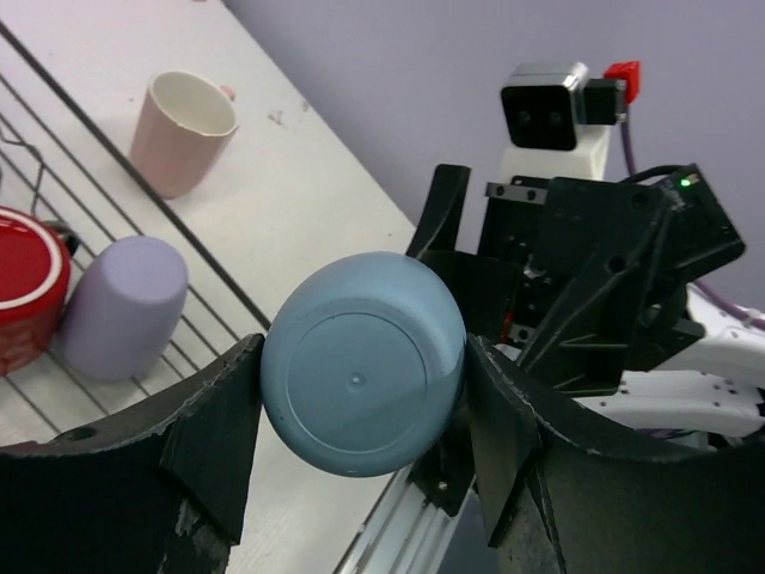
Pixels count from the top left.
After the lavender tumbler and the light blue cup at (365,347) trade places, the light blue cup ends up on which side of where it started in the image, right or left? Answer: Left.
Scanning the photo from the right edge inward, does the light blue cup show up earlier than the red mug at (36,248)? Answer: Yes.
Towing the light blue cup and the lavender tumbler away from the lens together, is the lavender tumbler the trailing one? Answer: No.
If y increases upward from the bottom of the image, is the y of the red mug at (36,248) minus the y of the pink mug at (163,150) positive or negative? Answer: Negative.
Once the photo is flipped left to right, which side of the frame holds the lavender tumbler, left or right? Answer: Right.
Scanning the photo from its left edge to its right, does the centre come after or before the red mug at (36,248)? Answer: After.
